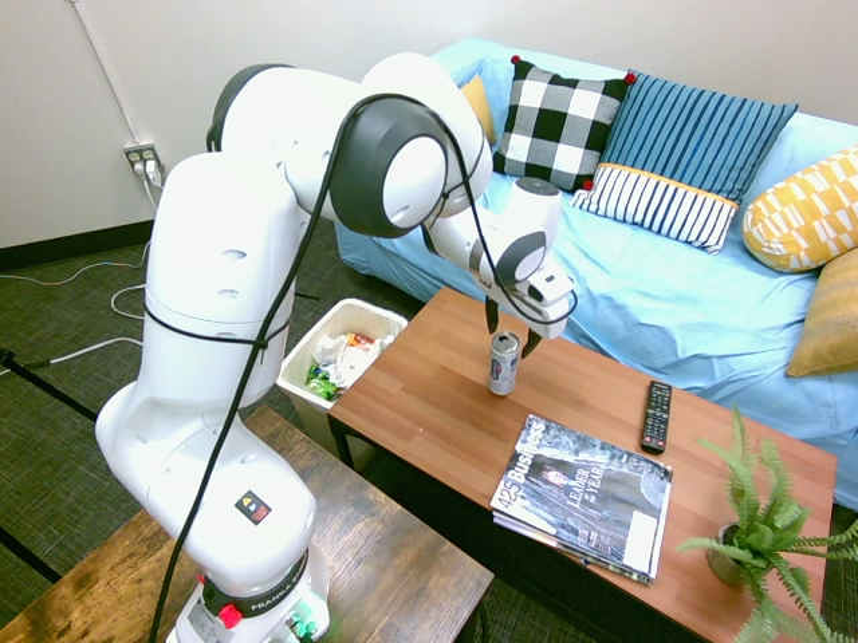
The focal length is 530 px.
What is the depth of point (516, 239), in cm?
75.0
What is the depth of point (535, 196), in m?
0.770
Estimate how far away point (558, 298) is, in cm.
85.6
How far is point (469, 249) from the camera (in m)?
0.775
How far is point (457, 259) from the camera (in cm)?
80.1
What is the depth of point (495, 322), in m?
1.035
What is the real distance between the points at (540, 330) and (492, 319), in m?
0.136
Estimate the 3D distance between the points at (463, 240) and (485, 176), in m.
0.212
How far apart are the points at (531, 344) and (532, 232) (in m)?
0.264
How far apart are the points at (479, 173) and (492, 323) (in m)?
0.509
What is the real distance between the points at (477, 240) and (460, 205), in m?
0.190
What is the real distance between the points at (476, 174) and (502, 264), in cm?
21.8
